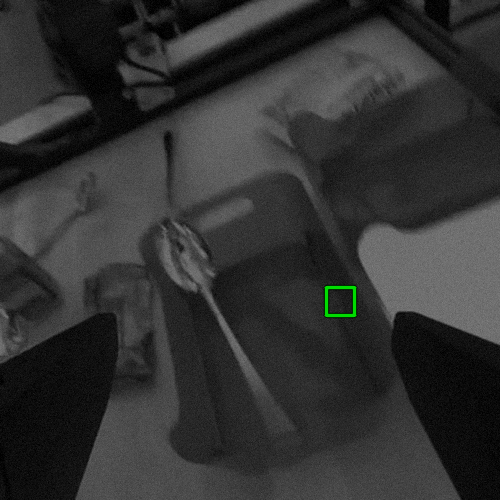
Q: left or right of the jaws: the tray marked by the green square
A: right
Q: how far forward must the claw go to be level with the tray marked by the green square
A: 23.2 cm
